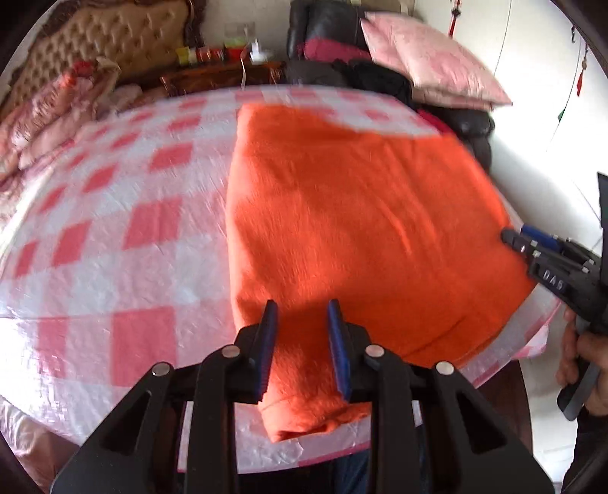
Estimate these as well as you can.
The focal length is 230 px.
Okay, the pink-and-white checked plastic cloth seen at 114,228 versus the spot at 216,175: which one's closer to the camera?
pink-and-white checked plastic cloth seen at 114,228
Okay, the spot at 217,171 versus the spot at 473,255: which one's closer to the camera?
spot at 473,255
Okay, the spot at 351,152 versus the spot at 374,279: which one's closer to the camera?
spot at 374,279
